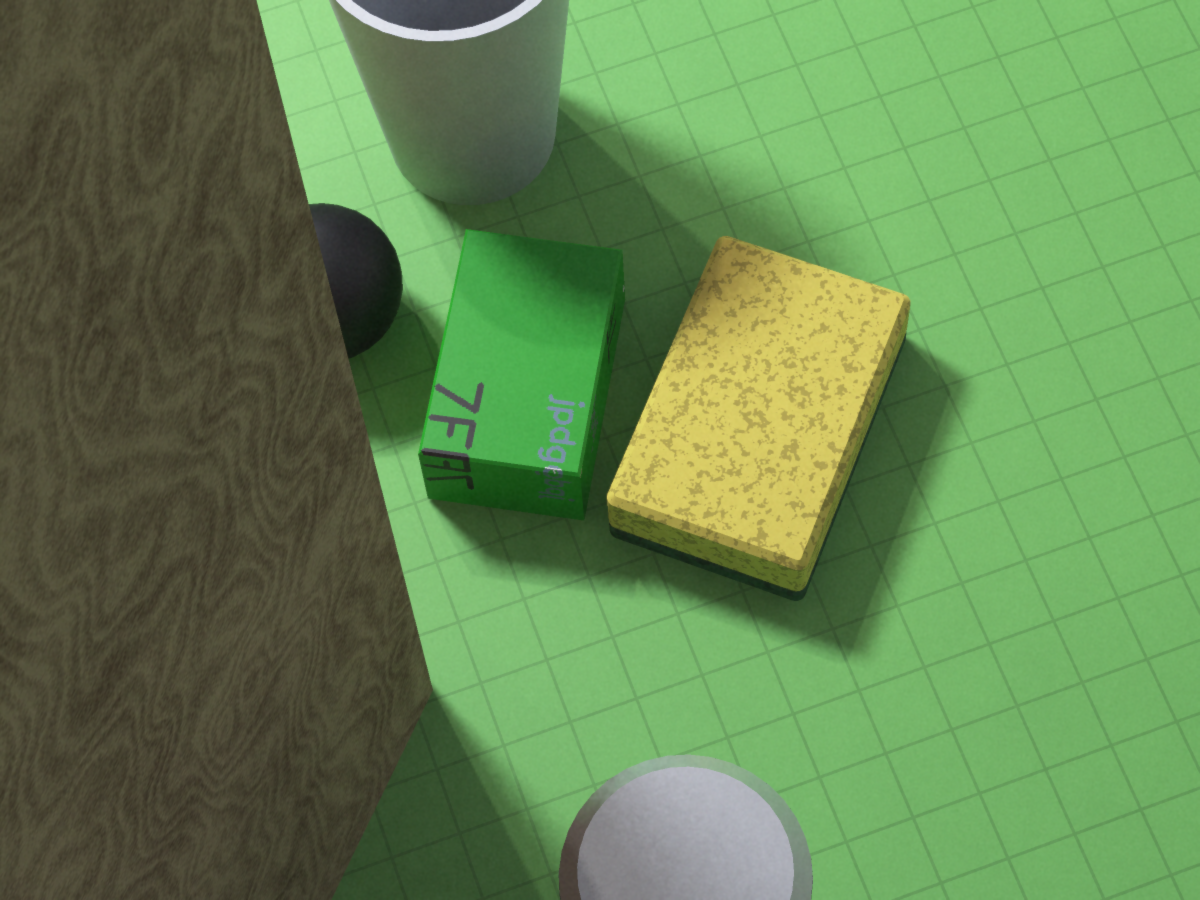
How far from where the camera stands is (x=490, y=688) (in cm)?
75.3

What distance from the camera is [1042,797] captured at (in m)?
0.736

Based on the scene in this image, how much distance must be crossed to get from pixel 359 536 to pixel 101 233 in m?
0.206

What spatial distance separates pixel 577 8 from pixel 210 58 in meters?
0.402

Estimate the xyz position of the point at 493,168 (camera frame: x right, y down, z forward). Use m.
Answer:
(-0.030, -0.078, 0.793)

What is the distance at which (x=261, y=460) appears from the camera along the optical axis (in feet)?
1.791

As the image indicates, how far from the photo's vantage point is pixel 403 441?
2.571ft

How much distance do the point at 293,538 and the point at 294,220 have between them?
93mm

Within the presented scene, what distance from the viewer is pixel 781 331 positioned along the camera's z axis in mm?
766

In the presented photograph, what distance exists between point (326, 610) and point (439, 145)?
19.1 cm

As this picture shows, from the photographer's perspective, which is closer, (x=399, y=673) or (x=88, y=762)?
(x=88, y=762)

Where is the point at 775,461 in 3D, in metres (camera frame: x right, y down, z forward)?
(0.046, 0.003, 0.750)

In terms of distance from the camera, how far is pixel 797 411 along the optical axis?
0.756 m

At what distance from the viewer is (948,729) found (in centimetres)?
74.4

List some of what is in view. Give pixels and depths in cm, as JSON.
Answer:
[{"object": "box", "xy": [523, 374], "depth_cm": 75.7}]

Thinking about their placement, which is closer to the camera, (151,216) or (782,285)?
(151,216)

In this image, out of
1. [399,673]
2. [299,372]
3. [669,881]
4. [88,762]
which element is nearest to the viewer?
[88,762]

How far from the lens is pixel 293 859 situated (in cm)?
67.9
